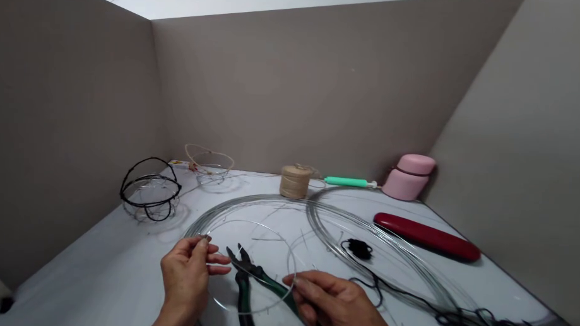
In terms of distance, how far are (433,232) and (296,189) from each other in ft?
0.941

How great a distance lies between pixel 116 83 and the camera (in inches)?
19.83

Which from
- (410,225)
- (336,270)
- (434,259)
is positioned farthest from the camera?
(410,225)

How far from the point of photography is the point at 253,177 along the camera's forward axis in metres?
0.697

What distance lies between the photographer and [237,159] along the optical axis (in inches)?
35.86

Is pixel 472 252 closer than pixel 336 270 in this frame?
No

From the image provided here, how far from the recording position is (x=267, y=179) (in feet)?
2.343

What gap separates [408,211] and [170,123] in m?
0.784

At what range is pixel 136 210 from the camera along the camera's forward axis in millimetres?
428

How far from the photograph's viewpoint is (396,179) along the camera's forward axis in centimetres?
72.3

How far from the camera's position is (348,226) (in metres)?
0.560

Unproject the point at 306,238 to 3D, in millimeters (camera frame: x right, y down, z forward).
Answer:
(22, 211, 493)

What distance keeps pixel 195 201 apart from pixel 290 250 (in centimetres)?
27.1

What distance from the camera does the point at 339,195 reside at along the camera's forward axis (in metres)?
0.701

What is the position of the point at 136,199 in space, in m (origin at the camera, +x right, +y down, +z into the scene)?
(-0.414, 0.141, 0.468)

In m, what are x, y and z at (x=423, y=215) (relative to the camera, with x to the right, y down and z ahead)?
(0.303, 0.164, 0.669)

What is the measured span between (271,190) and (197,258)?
1.280 ft

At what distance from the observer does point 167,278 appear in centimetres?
23.9

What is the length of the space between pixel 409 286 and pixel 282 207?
0.265 m

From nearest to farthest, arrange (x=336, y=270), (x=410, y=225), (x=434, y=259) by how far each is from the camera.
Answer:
1. (x=336, y=270)
2. (x=434, y=259)
3. (x=410, y=225)

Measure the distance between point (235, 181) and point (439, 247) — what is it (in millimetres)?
483
